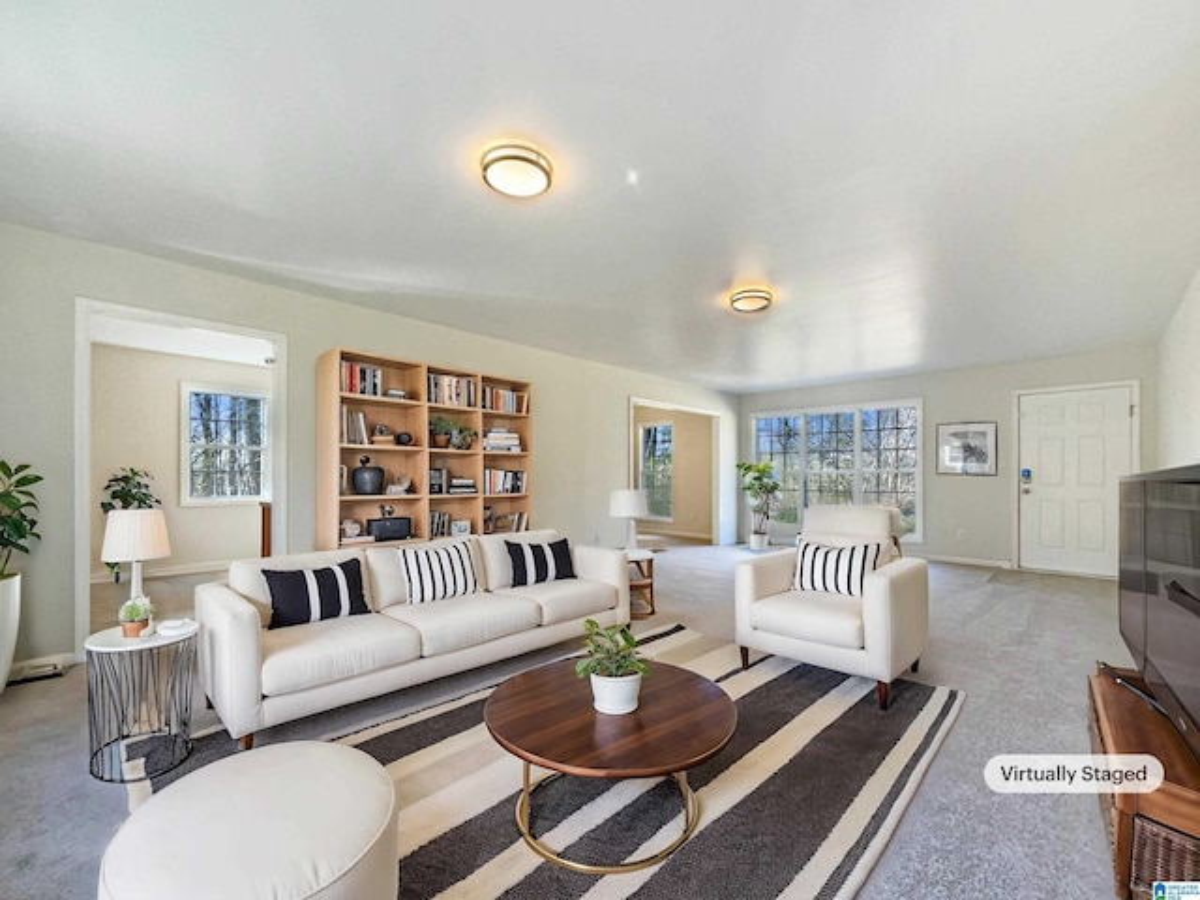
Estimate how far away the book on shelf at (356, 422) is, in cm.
412.5
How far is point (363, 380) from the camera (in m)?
4.070
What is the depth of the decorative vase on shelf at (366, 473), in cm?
411.3
